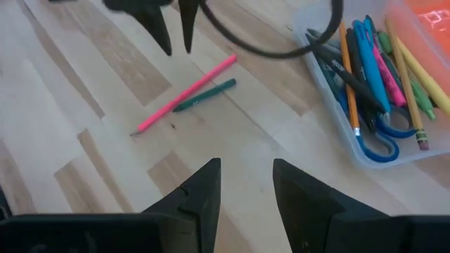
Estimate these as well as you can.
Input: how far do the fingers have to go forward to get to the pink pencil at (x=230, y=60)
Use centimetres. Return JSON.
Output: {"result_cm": 22.6}
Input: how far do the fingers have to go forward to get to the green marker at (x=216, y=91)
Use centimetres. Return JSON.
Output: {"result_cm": 19.5}
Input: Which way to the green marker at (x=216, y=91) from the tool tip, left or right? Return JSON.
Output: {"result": "left"}
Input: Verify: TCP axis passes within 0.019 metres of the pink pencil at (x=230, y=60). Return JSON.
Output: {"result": false}
